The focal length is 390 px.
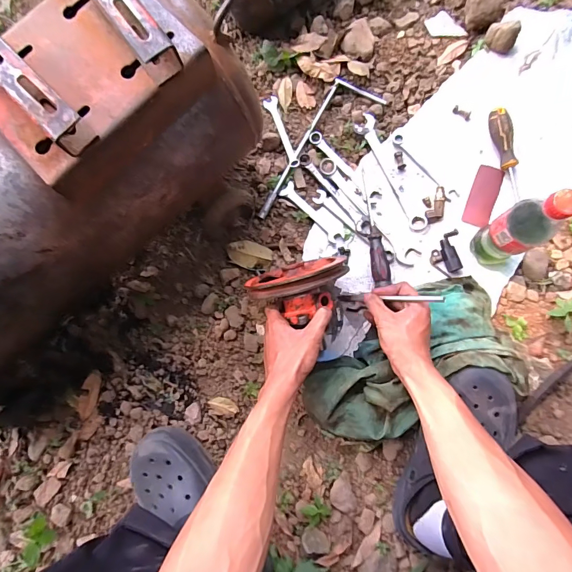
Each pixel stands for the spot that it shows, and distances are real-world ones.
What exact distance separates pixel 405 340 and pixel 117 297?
0.478 m

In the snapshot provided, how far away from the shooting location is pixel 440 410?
40.9cm

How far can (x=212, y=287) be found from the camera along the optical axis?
2.095ft

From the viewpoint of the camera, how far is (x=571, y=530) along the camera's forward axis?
299 millimetres

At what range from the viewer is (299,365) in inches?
18.37

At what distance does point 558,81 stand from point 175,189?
0.642m

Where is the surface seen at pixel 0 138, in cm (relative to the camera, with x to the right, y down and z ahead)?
(-29.0, -14.9, 39.1)

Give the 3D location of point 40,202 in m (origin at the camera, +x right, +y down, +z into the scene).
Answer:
(-0.257, -0.087, 0.404)

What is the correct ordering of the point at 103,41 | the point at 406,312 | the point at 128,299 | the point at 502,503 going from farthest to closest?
1. the point at 128,299
2. the point at 406,312
3. the point at 103,41
4. the point at 502,503

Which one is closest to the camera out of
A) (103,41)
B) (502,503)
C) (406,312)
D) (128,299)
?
(502,503)

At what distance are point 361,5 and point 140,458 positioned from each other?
83.9cm

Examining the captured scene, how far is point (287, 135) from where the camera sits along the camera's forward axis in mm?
672

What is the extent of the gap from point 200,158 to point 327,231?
0.805 feet

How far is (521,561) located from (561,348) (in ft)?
1.326

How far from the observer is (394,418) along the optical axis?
21.10 inches

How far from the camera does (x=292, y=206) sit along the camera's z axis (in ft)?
2.149

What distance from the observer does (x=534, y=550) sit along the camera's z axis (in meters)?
0.290

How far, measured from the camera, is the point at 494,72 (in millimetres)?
643

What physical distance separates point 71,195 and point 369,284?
1.380 ft

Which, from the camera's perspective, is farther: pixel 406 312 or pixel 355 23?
pixel 355 23

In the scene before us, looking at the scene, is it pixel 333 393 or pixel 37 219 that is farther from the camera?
pixel 333 393

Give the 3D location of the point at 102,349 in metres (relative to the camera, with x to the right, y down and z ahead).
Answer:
(-0.299, 0.104, 0.631)

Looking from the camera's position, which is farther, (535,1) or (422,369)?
(535,1)
